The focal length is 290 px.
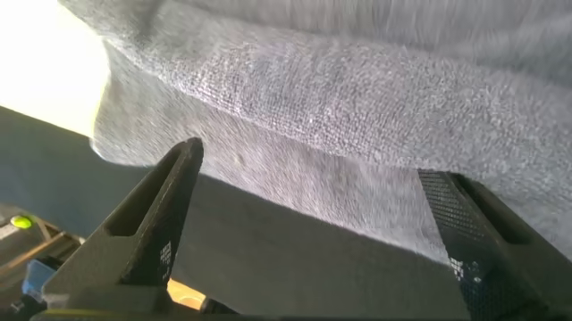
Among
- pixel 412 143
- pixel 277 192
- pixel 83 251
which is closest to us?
pixel 83 251

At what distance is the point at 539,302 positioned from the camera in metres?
0.063

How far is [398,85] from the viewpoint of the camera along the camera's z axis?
0.118m

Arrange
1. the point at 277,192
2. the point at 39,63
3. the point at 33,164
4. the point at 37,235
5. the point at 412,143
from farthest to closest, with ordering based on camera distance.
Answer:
the point at 37,235
the point at 33,164
the point at 39,63
the point at 277,192
the point at 412,143

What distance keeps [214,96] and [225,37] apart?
3.2 cm

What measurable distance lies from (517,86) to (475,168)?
3.4cm

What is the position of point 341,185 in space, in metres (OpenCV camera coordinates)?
(0.033, 0.013, 0.165)

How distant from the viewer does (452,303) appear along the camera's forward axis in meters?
0.194

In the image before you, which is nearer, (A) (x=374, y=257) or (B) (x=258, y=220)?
(A) (x=374, y=257)

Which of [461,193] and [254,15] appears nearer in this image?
[461,193]

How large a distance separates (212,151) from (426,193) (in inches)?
5.11

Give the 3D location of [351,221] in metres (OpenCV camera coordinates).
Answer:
(0.041, 0.035, 0.174)

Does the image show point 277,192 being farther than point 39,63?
No

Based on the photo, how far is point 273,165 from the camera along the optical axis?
0.589 ft

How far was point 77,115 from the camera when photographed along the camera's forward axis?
0.904 feet

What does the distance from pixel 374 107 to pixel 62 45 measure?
0.264m

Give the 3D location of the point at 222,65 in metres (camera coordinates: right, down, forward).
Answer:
(-0.030, -0.049, 0.144)

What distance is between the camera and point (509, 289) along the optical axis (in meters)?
0.070

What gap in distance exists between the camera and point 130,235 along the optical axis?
0.083 metres

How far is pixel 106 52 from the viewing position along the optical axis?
0.203 metres

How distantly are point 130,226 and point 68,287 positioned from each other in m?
0.022

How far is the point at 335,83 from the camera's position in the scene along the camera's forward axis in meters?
0.125

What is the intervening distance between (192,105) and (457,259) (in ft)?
0.530
